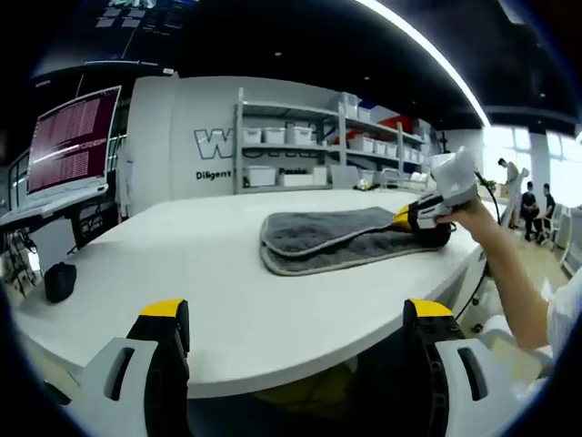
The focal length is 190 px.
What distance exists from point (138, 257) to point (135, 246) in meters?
0.075

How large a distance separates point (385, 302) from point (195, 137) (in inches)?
118.03

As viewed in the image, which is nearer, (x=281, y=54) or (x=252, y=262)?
(x=252, y=262)

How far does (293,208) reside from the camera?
677 millimetres

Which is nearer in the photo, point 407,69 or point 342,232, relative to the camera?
point 342,232

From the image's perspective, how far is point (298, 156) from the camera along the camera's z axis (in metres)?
3.132

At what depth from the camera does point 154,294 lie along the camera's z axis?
0.536 ft

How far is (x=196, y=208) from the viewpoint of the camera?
2.443 ft

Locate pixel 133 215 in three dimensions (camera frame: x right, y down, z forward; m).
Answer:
(-2.277, -0.036, 2.014)

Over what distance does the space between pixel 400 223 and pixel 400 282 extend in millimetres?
150

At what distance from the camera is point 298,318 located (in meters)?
0.153

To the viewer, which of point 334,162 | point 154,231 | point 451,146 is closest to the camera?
point 154,231

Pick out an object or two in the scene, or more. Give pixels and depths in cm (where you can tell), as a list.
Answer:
- white table [200, 264]: 24.8 cm
- monitor [73, 151]
- grey fleecy folded towel [327, 236]

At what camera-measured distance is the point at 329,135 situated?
3.287 m

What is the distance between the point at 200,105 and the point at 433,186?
120.11 inches

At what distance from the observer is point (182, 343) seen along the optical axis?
6.8 cm

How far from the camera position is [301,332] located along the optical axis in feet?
0.442

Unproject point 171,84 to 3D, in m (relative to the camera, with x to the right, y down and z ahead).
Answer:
(-1.802, -1.950, 1.871)
